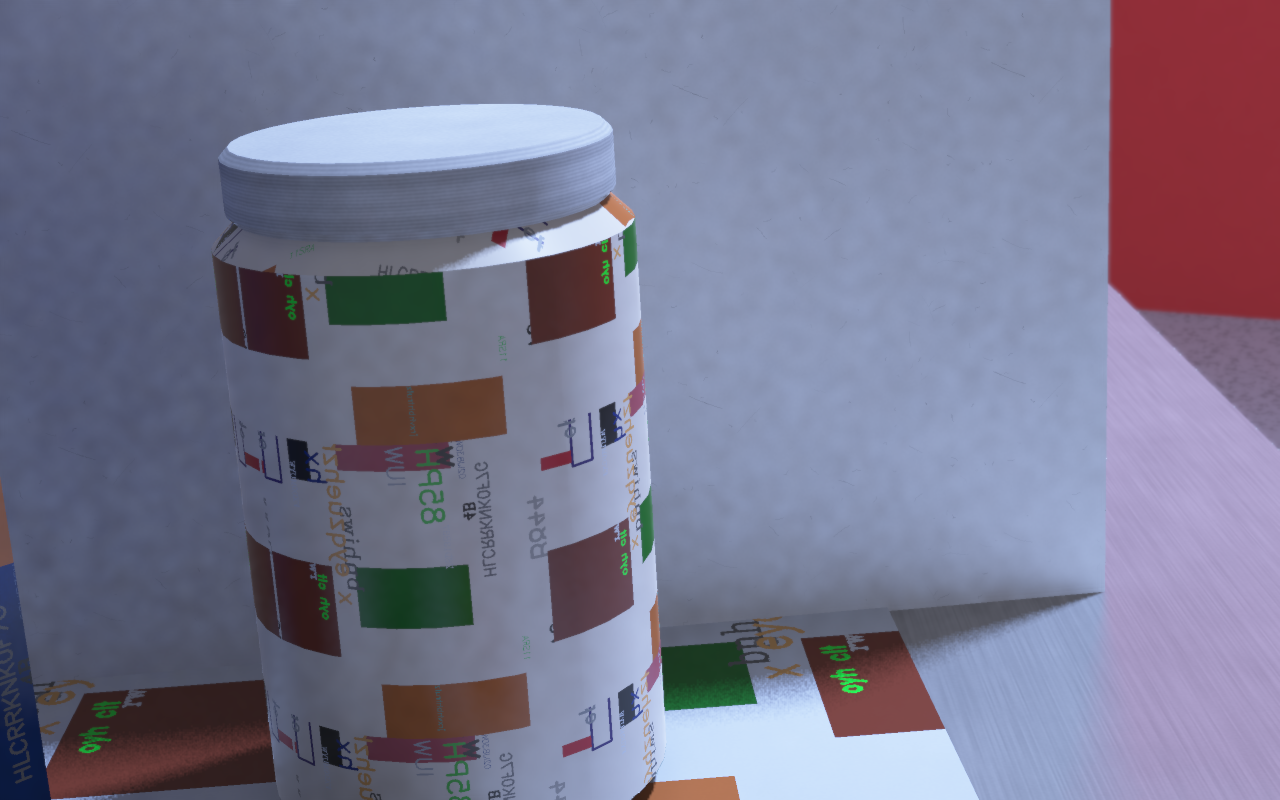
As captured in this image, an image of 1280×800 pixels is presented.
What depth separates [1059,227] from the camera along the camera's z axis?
48.9cm

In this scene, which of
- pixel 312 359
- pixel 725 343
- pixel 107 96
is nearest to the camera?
pixel 312 359

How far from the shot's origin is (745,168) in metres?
0.478

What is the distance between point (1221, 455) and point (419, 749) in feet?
1.089

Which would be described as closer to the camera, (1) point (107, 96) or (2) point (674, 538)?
(1) point (107, 96)

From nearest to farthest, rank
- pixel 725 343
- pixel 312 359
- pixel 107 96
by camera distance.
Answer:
pixel 312 359 < pixel 107 96 < pixel 725 343

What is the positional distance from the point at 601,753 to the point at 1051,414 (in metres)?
0.169

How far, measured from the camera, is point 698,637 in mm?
501

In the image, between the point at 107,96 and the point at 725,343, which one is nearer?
the point at 107,96

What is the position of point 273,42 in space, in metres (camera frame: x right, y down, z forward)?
(-0.086, -0.084, 0.459)

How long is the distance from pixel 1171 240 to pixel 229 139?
9.981 ft

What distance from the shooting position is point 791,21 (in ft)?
1.538

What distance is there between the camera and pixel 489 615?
0.377 m

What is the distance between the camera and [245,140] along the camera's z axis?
394 millimetres

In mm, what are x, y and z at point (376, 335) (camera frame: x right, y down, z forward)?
(-49, -12, 360)

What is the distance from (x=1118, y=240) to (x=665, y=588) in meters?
3.002

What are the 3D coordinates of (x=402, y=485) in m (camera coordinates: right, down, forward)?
(-0.045, 0.016, 0.368)

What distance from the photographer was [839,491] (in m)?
0.503

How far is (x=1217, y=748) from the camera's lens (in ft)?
1.406

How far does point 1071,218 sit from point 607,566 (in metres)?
0.171

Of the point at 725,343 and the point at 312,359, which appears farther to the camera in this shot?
the point at 725,343

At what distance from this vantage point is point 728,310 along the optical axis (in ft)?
1.598

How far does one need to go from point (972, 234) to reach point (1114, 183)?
9.760ft
